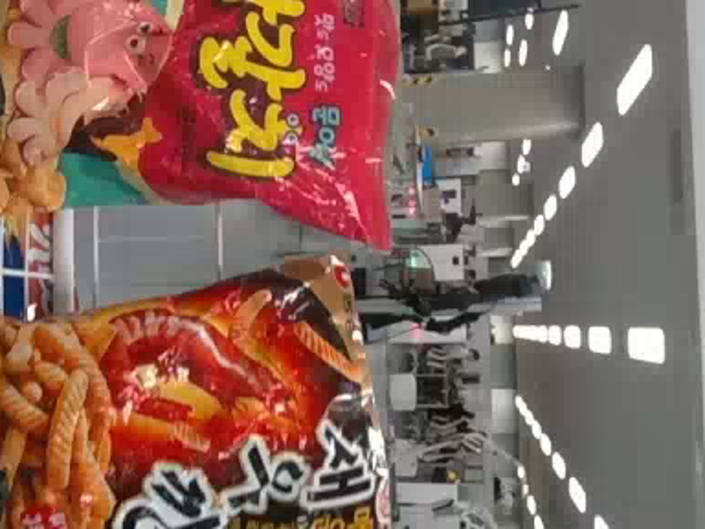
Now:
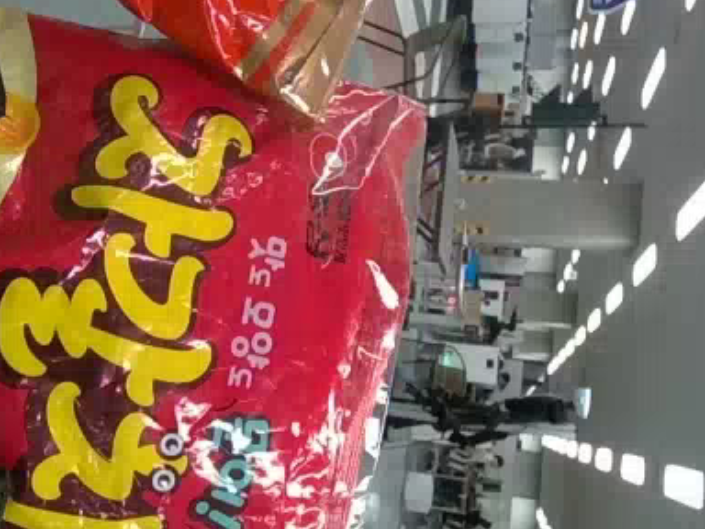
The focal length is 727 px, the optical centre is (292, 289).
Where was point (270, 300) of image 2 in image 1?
[330, 46]
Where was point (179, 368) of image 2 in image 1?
[291, 80]
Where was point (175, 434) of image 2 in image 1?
[294, 114]
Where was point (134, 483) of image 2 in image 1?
[278, 141]
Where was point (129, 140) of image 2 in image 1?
out of view
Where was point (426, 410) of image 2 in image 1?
[401, 302]
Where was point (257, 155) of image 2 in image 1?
out of view
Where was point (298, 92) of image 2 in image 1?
out of view
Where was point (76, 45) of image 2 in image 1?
out of view
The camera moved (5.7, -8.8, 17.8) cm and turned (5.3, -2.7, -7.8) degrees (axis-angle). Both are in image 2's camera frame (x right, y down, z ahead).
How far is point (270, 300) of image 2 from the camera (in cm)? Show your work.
Match in image 1: (330, 46)
Lens distortion: small
Corrected for the turn = (330, 46) rotated by (-5.3, 2.7, 7.8) degrees = (390, 127)
Disparity in y = 127 - 300 = -173 px
Pixels from centre = 127 - 289 = -162 px
Depth = (focal length · move down - pixels from centre · move ahead) / disparity = (727 · (-8.8) - (-162) · 17.8) / (-173) = (-6397.6 - (-2883.6)) / (-173) = -3514 / (-173) = 20.3 cm
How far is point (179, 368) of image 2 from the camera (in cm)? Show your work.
Match in image 1: (291, 80)
Lens distortion: small
Corrected for the turn = (291, 80) rotated by (-5.3, 2.7, 7.8) degrees = (348, 155)
Disparity in y = 155 - 368 = -213 px
Pixels from centre = 155 - 289 = -134 px
Depth = (focal length · move down - pixels from centre · move ahead) / disparity = (727 · (-8.8) - (-134) · 17.8) / (-213) = (-6397.6 - (-2385.2)) / (-213) = -4012.4 / (-213) = 18.8 cm
